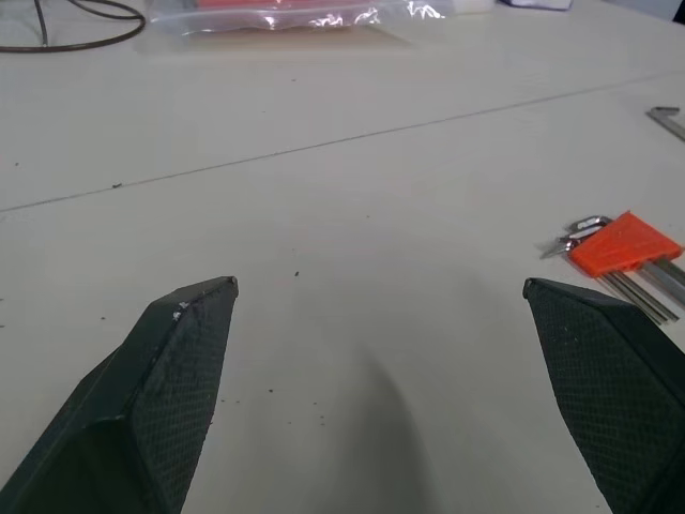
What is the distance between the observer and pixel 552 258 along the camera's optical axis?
0.183 m

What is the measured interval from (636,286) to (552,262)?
1.31 inches

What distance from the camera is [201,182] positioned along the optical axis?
7.75 inches

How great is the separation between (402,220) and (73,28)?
347mm

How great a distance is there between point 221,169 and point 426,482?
0.534ft

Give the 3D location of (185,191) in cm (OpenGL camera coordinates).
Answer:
(-7.2, 3.1, -19.1)

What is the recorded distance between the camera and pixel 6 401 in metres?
0.114

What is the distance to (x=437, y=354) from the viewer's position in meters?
0.136

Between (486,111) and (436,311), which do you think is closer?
(436,311)

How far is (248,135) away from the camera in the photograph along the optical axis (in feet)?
0.762

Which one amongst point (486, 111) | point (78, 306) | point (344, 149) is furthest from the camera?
point (486, 111)

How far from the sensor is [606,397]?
0.232 feet

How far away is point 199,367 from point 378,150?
183 mm

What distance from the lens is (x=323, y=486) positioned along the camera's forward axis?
0.104m

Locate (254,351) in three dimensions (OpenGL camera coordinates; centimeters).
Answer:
(-2.8, -2.9, -13.1)

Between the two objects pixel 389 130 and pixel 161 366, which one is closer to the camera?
pixel 161 366

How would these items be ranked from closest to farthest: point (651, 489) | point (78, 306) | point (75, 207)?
point (651, 489) → point (78, 306) → point (75, 207)

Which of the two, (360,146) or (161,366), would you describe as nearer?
(161,366)

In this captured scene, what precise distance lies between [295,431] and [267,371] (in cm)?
2.1

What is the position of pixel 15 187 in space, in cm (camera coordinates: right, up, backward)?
(-14.4, 3.1, -18.2)

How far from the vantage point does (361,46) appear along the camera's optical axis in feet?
1.201

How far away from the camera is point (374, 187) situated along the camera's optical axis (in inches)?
8.13

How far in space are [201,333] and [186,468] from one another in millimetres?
23
